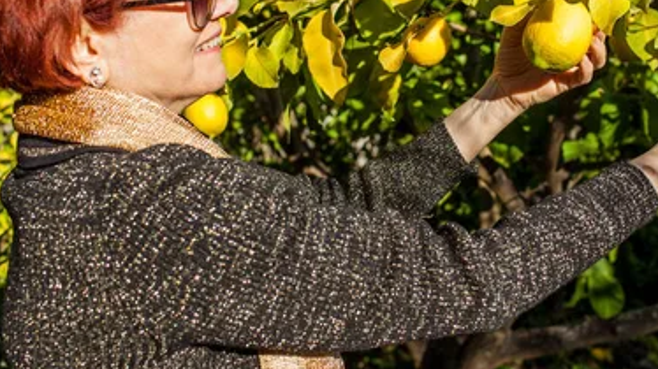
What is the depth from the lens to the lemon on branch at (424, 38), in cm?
139.3
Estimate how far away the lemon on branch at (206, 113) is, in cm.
155.4
